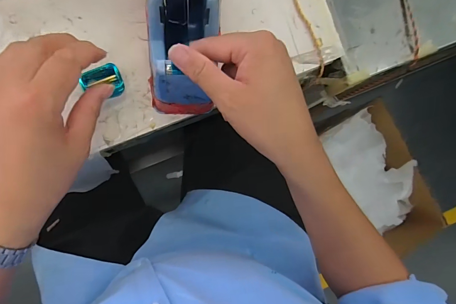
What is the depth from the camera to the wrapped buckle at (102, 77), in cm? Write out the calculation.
Edge pixels: (79, 82), (124, 82)
Real size across the line of sight: about 5.1 cm
Size in pixels = 124 - 79 = 45 px
Focal length: about 300 px
Depth = focal length * real size / size in pixels = 300 * 5.1 / 45 = 34.0 cm
